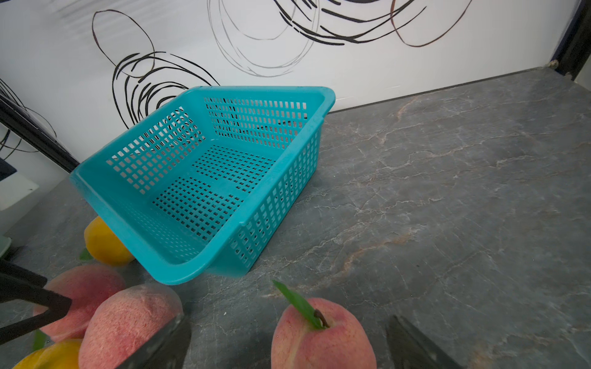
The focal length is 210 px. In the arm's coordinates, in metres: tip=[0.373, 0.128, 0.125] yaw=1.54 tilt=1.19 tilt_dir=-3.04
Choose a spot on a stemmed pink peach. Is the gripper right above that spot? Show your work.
Stemmed pink peach: at (322, 335)
Where the gripper would land: (318, 324)
Gap right in the picture ≈ 0.003 m
Gap up in the picture ≈ -0.007 m
Picture right, in the arm's axes = (cos(yaw), sin(yaw)) = (cos(1.54), sin(1.54)) = (0.031, 1.000)
Picture up, in the arm's axes = (-sin(yaw), cos(yaw)) = (-1.000, 0.031)
Move = gap right * picture right + gap up * picture up = 0.003 * (0.031, 1.000) + (-0.007) * (-1.000, 0.031) = (0.007, 0.003) m
Target = tip + move = (0.373, 0.128) + (0.007, 0.003) = (0.380, 0.131) m
Distance to move = sqrt(0.007^2 + 0.003^2) = 0.008 m
Lined up (within 0.02 m)? 0.008 < 0.02, so yes
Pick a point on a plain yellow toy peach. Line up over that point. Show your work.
Plain yellow toy peach: at (105, 243)
Where the gripper would land: (318, 324)
Gap right in the picture ≈ -0.281 m
Gap up in the picture ≈ 0.095 m
Picture right, in the arm's axes = (cos(yaw), sin(yaw)) = (cos(1.54), sin(1.54)) = (0.031, 1.000)
Picture up, in the arm's axes = (-sin(yaw), cos(yaw)) = (-1.000, 0.031)
Move = gap right * picture right + gap up * picture up = -0.281 * (0.031, 1.000) + 0.095 * (-1.000, 0.031) = (-0.104, -0.278) m
Target = tip + move = (0.373, 0.128) + (-0.104, -0.278) = (0.269, -0.150) m
Distance to move = sqrt((-0.104)^2 + (-0.278)^2) = 0.297 m
Lined up before the move (within 0.02 m)? 0.297 >= 0.02, so no
